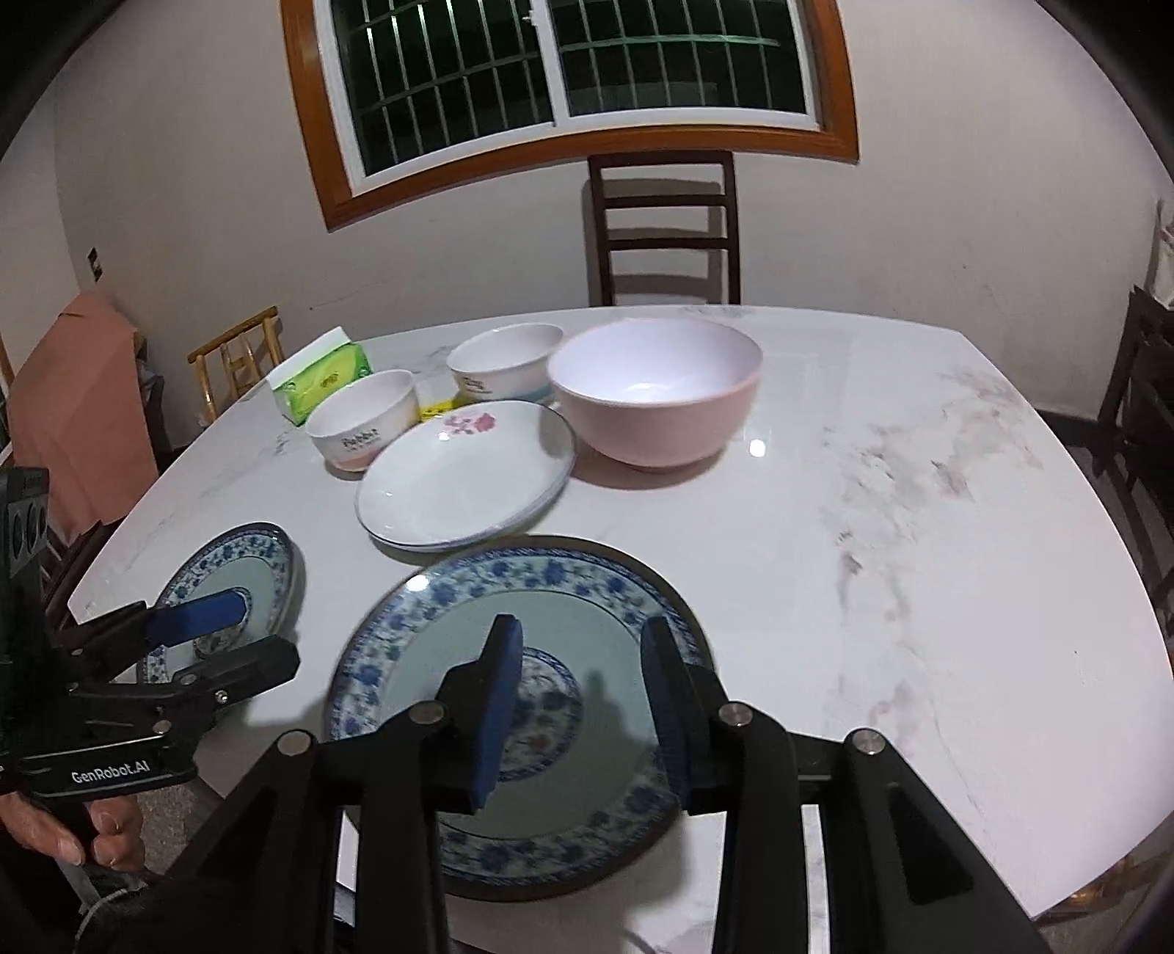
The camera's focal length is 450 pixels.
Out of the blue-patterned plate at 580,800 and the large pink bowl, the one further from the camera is the large pink bowl.
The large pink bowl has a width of twelve centimetres.
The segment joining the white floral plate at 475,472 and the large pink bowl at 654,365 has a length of seventeen centimetres.
